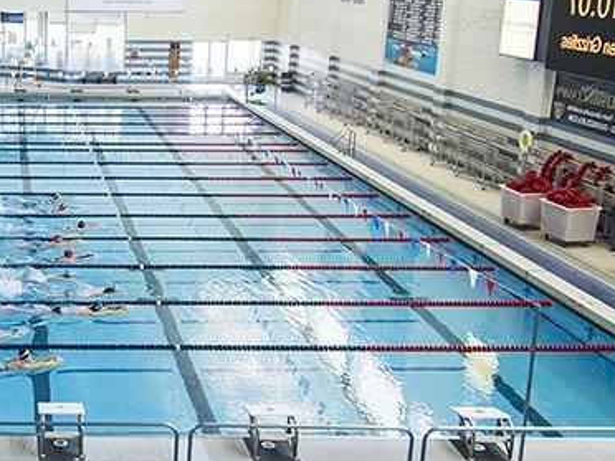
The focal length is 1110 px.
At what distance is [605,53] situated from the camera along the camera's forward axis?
546 inches

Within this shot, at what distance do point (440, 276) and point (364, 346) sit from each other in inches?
105

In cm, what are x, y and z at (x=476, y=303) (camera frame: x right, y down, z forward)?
(157, 74, 1197)

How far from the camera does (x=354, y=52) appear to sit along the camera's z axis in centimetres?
2417

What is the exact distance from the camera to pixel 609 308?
1149 cm

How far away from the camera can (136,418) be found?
8.10 metres

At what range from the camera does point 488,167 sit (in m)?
17.2

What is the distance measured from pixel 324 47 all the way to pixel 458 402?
18151mm

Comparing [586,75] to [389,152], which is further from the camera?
[389,152]

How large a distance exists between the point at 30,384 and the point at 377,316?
3870 millimetres

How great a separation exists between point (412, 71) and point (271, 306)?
10283mm

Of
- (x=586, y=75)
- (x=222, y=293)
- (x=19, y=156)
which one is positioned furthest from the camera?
(x=19, y=156)

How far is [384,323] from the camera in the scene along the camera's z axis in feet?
36.4

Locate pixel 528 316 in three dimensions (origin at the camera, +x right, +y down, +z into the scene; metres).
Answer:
(2.00, 0.85, 11.75)

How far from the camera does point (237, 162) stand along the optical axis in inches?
743

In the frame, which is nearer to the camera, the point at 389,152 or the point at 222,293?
the point at 222,293

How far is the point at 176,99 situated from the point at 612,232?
1532 cm

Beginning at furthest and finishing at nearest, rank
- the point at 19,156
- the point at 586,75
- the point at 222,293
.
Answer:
1. the point at 19,156
2. the point at 586,75
3. the point at 222,293

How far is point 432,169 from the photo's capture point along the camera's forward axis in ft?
60.0

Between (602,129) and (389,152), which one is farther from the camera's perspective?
(389,152)

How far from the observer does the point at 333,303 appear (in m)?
11.5

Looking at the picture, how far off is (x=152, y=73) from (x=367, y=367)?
71.9 ft

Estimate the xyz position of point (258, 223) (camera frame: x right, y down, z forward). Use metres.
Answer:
(-0.68, -0.08, 14.64)
